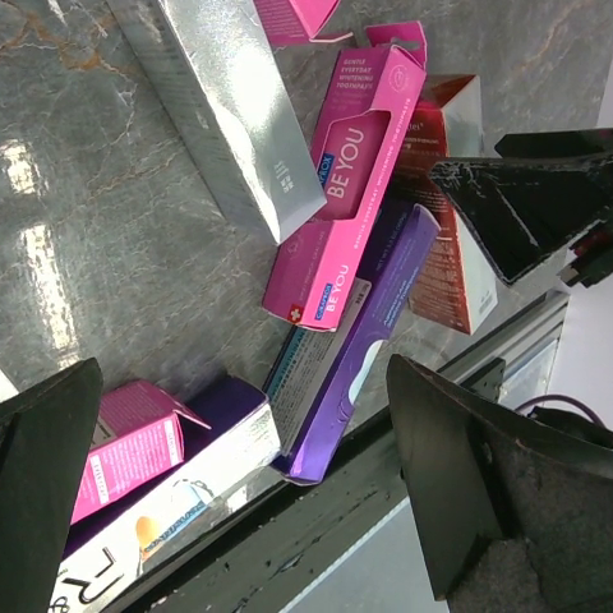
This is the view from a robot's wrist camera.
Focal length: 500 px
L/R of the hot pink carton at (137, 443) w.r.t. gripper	left
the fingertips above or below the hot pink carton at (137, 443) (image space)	above
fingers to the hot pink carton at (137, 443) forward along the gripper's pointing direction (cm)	1.9
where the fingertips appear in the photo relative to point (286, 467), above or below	above
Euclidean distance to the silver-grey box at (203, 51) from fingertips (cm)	12.1
